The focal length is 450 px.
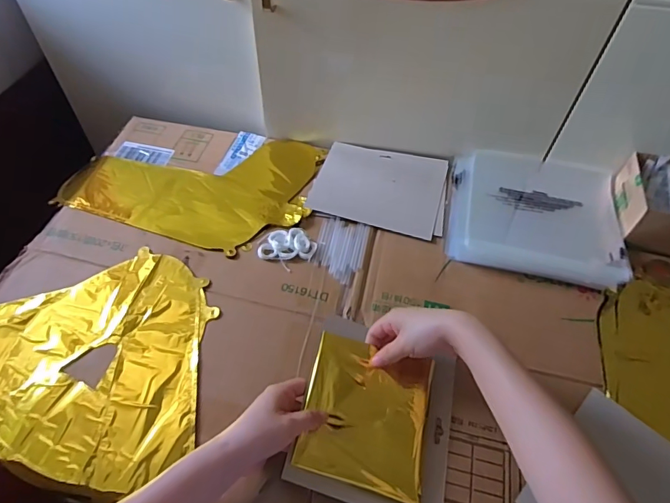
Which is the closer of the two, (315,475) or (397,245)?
(315,475)

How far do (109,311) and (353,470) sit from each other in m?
0.367

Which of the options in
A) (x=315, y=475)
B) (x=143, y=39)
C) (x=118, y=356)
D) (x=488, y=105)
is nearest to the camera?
(x=315, y=475)

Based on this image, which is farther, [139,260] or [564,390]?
[139,260]

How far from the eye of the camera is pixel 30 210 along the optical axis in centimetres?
105.4

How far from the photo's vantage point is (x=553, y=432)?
1.277ft

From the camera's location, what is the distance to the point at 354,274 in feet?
2.063

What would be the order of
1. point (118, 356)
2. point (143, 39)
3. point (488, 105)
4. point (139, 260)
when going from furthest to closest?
point (143, 39)
point (488, 105)
point (139, 260)
point (118, 356)

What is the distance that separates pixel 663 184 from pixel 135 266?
757 mm

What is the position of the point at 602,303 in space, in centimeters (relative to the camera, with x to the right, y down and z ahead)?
(34.3, 6.7, 61.8)

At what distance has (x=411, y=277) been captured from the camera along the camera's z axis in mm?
632

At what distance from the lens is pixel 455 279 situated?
633 millimetres

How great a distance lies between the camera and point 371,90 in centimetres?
72.0

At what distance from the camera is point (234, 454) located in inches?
16.61

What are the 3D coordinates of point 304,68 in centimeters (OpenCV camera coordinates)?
(-4.9, -28.4, 69.6)

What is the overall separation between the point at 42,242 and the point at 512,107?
72.8 cm

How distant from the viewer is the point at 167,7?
980 mm

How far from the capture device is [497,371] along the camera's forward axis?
1.407ft

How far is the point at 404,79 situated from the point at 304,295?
362mm

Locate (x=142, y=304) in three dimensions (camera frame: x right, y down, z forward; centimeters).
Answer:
(-25.8, 7.1, 58.5)

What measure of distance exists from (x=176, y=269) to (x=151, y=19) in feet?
2.220

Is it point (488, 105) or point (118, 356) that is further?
point (488, 105)

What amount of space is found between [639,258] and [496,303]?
22.8 cm
